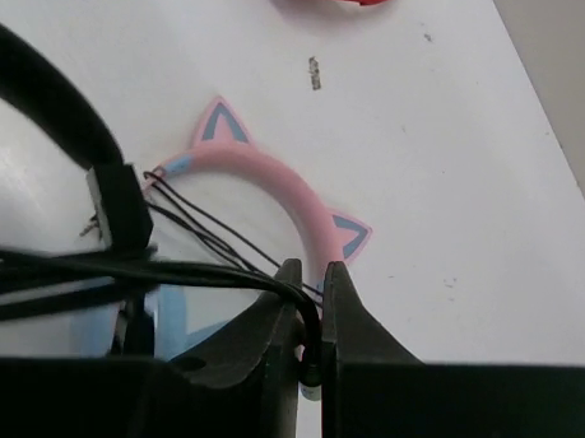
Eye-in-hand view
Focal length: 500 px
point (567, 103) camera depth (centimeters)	61
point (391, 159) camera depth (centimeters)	49
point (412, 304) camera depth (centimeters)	49
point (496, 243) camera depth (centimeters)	56
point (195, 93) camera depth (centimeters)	40
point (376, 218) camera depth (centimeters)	48
